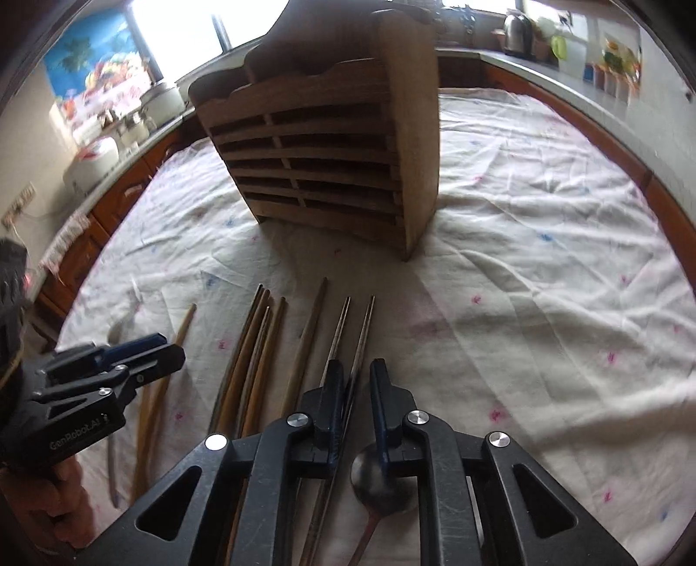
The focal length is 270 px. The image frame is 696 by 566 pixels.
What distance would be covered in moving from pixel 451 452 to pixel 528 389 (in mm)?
63

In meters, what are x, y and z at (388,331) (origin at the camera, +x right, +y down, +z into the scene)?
(0.017, 0.016, 0.130)

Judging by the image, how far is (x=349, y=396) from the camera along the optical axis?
0.377ft

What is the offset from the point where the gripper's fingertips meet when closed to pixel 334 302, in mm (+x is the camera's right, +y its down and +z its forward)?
(-12, -34, 17)

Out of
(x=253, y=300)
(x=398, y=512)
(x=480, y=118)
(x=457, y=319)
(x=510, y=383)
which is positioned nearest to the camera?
(x=398, y=512)

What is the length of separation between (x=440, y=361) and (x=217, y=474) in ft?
0.328

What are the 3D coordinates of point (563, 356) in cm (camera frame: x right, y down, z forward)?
(10.3, 2.9, 9.9)

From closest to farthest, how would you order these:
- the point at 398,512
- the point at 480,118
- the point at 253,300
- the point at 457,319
the point at 398,512, the point at 457,319, the point at 253,300, the point at 480,118

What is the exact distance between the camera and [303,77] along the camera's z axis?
0.272 ft

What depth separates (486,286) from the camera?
0.131m

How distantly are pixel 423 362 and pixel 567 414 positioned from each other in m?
0.077

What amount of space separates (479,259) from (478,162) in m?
0.119

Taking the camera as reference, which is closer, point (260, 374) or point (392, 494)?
point (392, 494)

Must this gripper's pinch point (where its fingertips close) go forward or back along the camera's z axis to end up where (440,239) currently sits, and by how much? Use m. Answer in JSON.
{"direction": "forward", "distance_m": 0.027}

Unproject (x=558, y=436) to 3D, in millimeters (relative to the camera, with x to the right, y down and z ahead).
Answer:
(91, 61, 80)

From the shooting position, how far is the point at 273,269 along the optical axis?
0.170 metres

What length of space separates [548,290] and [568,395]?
59mm

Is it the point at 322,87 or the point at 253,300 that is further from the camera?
the point at 253,300

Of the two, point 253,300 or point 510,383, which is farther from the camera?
point 253,300

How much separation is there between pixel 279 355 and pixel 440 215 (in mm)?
133

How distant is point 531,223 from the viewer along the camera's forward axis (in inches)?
5.83

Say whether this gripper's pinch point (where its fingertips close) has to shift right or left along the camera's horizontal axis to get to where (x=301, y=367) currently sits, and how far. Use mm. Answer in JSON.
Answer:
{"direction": "left", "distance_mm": 27}

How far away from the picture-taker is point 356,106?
3.44 inches

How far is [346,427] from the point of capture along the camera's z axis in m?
0.108

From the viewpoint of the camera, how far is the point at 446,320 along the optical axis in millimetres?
126

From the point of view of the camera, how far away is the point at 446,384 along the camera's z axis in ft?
0.359

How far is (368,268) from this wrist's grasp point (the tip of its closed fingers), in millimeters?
60
